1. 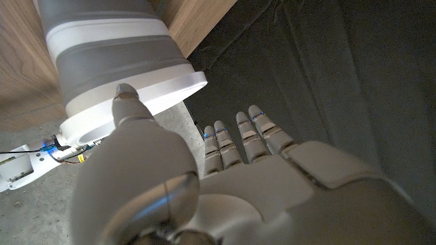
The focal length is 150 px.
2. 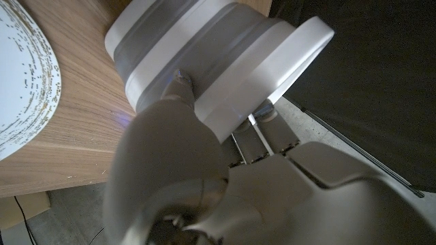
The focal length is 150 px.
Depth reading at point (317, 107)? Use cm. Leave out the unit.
74.7
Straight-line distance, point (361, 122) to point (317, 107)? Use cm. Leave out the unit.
17.6
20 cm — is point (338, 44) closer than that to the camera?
No.
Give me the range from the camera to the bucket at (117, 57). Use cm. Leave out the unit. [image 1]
19.3
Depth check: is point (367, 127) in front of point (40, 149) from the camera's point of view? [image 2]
No.
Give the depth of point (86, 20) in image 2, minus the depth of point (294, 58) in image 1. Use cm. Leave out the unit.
-26.4
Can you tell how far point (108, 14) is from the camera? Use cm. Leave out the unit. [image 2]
19.0
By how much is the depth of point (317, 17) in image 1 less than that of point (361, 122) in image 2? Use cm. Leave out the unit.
23.6
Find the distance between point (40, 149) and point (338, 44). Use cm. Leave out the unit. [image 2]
71.6
